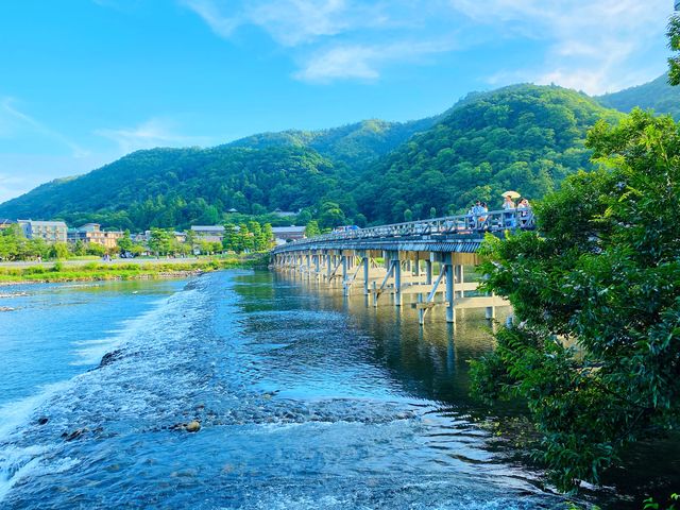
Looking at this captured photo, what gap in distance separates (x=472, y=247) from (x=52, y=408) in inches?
562

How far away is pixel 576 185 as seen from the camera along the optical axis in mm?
8250

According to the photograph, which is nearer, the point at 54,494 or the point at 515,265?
the point at 515,265

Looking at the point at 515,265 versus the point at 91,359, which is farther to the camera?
the point at 91,359

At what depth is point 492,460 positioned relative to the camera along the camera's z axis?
870cm

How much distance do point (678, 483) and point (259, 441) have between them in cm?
769

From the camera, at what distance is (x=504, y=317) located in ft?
75.4

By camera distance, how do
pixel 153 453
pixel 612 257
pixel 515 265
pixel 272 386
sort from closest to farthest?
pixel 612 257, pixel 515 265, pixel 153 453, pixel 272 386

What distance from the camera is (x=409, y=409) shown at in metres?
11.6

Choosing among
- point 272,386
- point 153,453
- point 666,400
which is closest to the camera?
point 666,400

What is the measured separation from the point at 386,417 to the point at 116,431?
6428 millimetres

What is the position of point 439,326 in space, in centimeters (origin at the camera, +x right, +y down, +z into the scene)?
(465, 336, 2177)

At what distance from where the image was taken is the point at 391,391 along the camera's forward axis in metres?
13.1

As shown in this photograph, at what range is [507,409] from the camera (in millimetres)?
11328

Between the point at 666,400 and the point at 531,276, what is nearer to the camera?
the point at 666,400

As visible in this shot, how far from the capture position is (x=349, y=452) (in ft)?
30.7

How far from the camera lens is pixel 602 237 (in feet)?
23.9

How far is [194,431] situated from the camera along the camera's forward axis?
10.7 metres

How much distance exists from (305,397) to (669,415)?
959cm

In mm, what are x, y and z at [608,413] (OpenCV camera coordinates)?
(3043, 1802, 5273)

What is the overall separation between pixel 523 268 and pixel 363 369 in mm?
10274

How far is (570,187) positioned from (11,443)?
43.7 ft

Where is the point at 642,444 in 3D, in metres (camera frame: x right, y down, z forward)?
(6.00, 3.77, 9.23)
